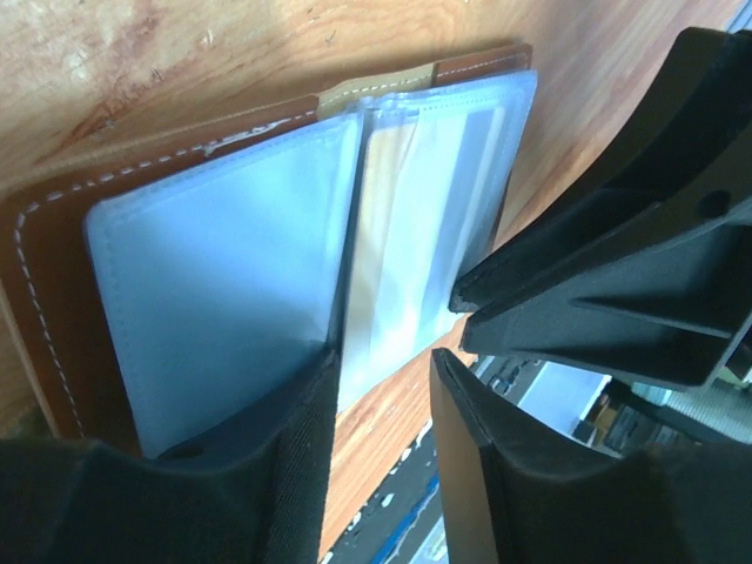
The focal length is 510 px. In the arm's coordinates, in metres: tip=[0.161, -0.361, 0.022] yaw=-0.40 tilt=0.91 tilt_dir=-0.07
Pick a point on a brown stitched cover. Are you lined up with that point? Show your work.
Brown stitched cover: pixel (32, 212)
Spot straight below the gripper: (367, 342)
Error right in the image ≈ -0.070 m
Error up in the image ≈ 0.070 m
Image right, in the arm's axes = (cos(yaw), sin(yaw)) = (cos(-0.40), sin(-0.40)) = (0.921, -0.389)
Image up, in the arm's axes = (-sin(yaw), cos(yaw)) = (0.389, 0.921)
Move = error right × image right + error up × image up = -0.070 × (0.921, -0.389) + 0.070 × (0.389, 0.921) = (-0.037, 0.092) m
Goal = tip + move = (0.161, -0.361) + (-0.037, 0.092) = (0.124, -0.269) m
Length of the move = √((-0.037)² + 0.092²) = 0.099 m
Lined up (within 0.02 m)? 0.099 ≥ 0.02, so no
